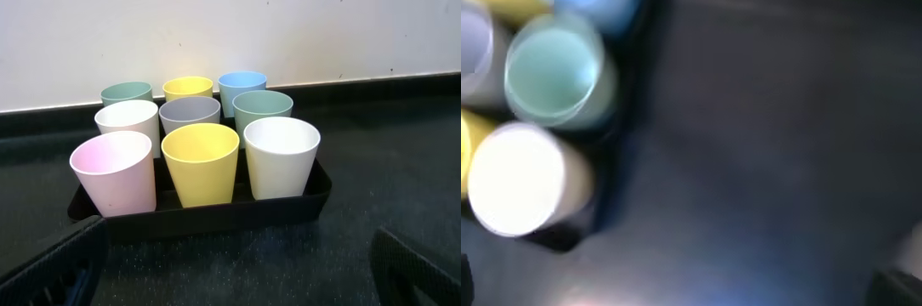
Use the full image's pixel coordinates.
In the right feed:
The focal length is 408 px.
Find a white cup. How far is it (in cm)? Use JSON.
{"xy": [526, 180], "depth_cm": 28.4}
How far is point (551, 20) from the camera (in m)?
0.30
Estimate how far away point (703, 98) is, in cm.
35.3
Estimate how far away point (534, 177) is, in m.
0.28
